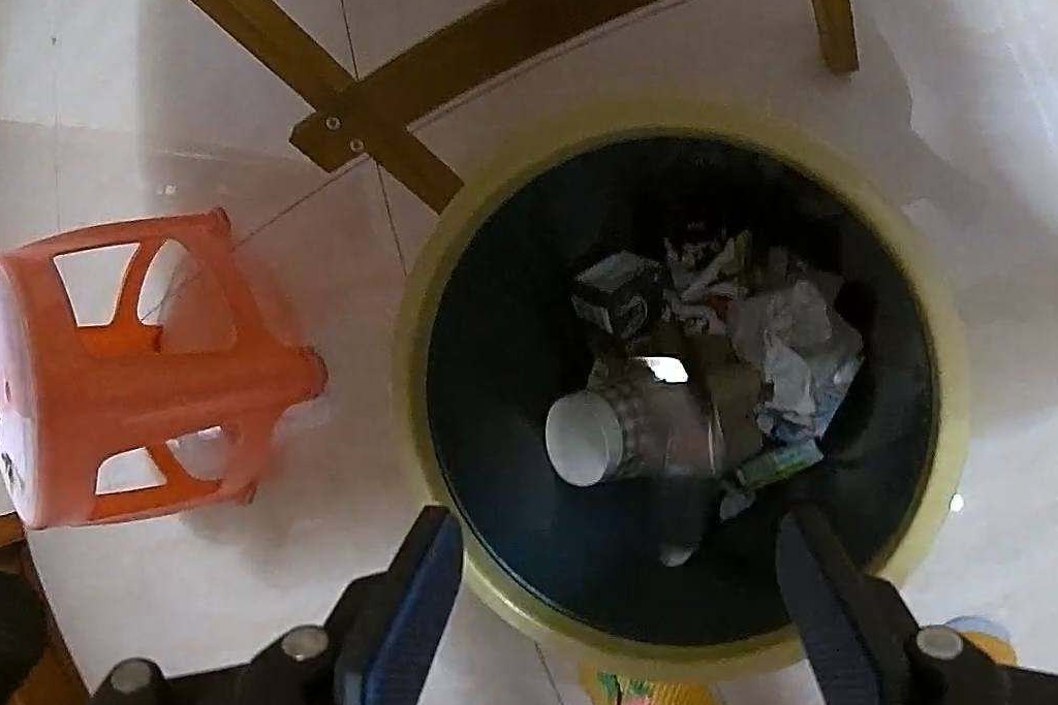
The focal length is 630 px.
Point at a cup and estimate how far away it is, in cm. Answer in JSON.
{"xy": [608, 429], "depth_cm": 35.3}
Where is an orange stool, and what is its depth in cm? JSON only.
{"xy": [123, 375], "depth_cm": 39.8}
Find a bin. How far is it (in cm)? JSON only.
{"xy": [929, 280], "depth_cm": 19.9}
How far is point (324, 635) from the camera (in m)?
0.078
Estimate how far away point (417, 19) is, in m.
0.526
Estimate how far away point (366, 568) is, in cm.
61.5
